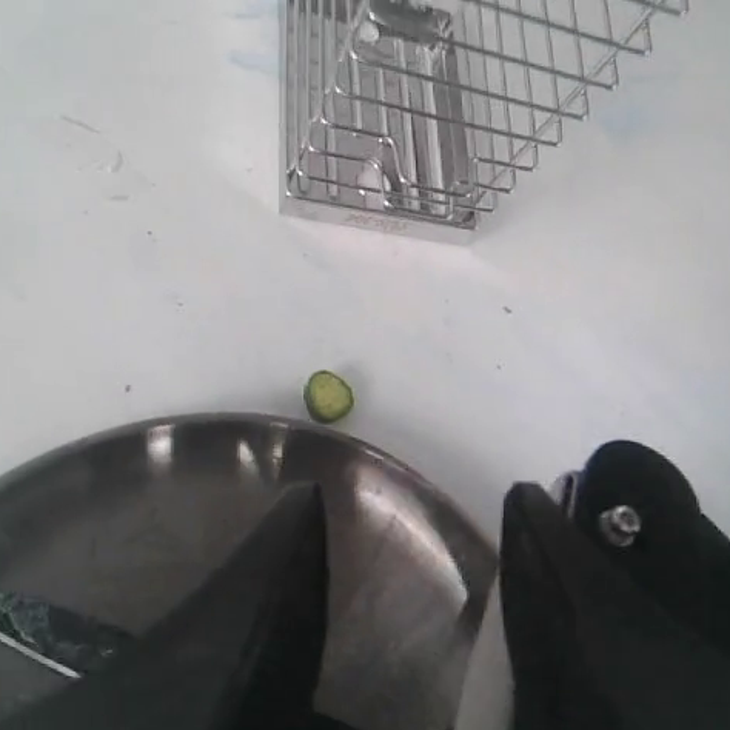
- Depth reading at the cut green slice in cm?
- 31.5 cm
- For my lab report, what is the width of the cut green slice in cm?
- 2.1 cm
